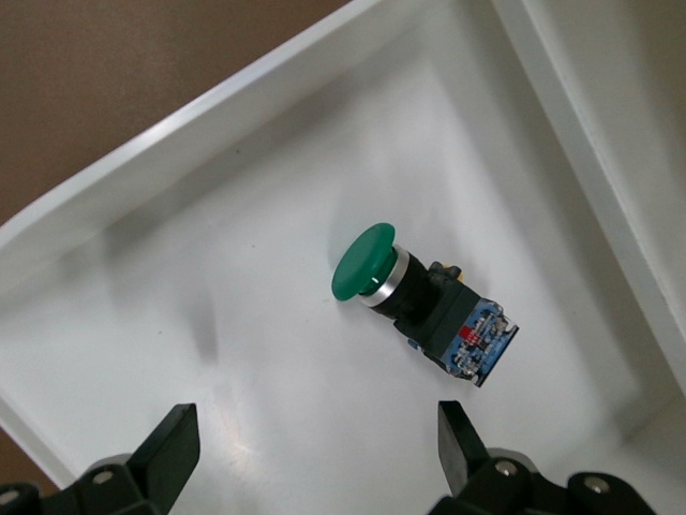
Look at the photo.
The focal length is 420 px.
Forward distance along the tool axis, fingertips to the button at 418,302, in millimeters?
16
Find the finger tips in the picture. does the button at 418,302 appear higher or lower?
higher
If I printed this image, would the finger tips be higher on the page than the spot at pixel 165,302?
no
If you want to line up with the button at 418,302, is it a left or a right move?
right
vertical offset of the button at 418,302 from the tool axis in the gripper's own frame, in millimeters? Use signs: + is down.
-40
